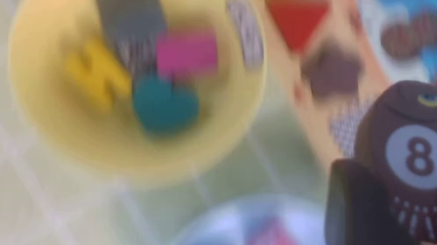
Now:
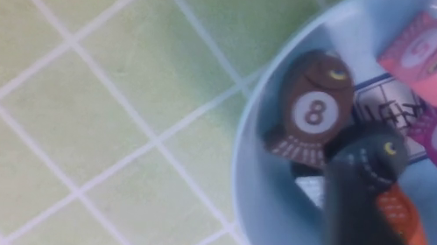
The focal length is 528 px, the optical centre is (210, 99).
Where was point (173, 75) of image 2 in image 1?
[120, 238]
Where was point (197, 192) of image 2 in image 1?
out of view
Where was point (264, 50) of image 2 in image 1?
[181, 226]
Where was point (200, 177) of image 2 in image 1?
out of view
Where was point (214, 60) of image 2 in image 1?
[148, 230]
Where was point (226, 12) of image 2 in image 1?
[159, 200]
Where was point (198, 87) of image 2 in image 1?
out of view
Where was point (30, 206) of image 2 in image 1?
out of view
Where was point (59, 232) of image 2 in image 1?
out of view
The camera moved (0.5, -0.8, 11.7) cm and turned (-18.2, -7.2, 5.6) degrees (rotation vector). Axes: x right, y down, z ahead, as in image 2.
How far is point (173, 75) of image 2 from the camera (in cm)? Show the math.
Same point in image 1: (120, 238)
Lens distortion: small
Corrected for the turn = (120, 238) rotated by (18.2, 7.2, -5.6) degrees = (195, 71)
Parallax in x = 195 - 173 = 22 px
Pixels from centre = 195 - 210 = -15 px
Depth = (focal length * move right - pixels from centre * move ahead) / parallax = (528 * 0.5 - (-15) * 11.7) / 22 = (264 - (-175.5)) / 22 = 439.5 / 22 = 20.0 cm
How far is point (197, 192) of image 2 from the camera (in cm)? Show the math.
Same point in image 1: out of view, so can't triangulate
Estimated depth ~ 21.4 cm
